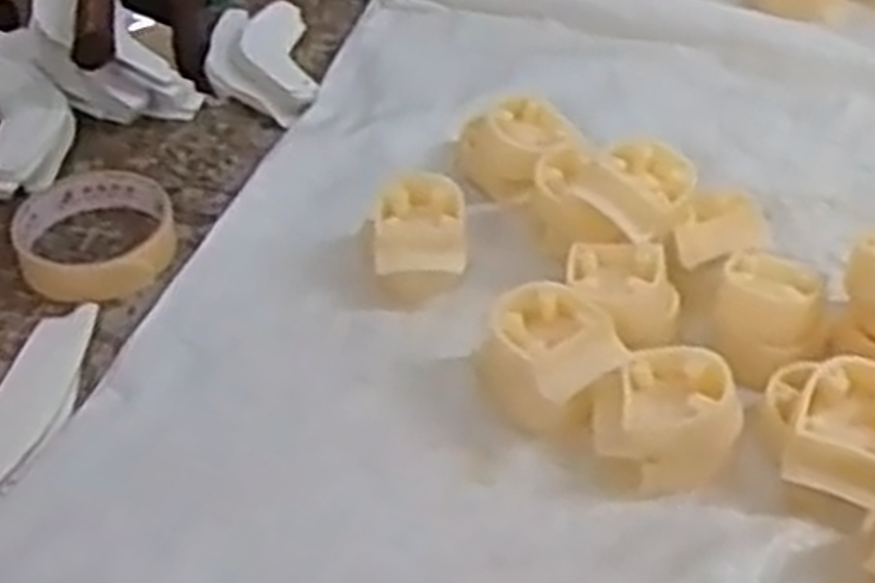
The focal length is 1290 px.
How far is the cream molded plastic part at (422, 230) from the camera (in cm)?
66.6
